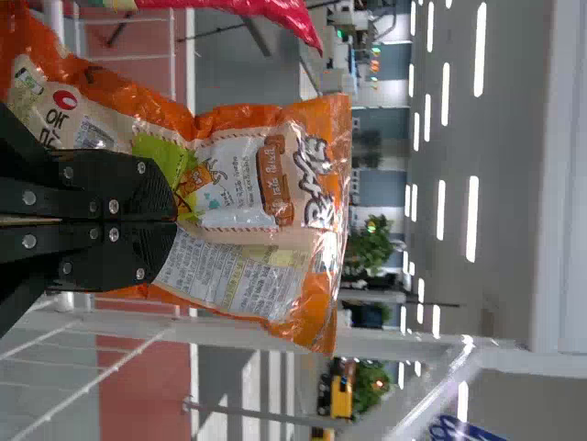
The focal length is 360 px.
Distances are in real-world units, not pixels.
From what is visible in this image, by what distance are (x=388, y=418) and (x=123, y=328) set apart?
211 millimetres

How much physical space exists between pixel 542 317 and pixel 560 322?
1.1 centimetres

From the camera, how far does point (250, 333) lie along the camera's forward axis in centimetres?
25.0

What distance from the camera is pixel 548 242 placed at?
0.701 ft

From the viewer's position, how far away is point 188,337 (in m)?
0.262

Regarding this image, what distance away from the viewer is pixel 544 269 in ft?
0.707

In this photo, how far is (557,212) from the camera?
0.696ft

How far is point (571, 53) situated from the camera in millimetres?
205

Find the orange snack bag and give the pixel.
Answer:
(243,179)

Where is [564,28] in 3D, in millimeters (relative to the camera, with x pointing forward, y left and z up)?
(204, -152, 109)

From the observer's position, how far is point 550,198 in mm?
212

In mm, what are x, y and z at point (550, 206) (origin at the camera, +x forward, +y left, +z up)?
(212, -150, 7)

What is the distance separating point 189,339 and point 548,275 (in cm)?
24.1

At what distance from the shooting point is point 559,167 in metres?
0.210
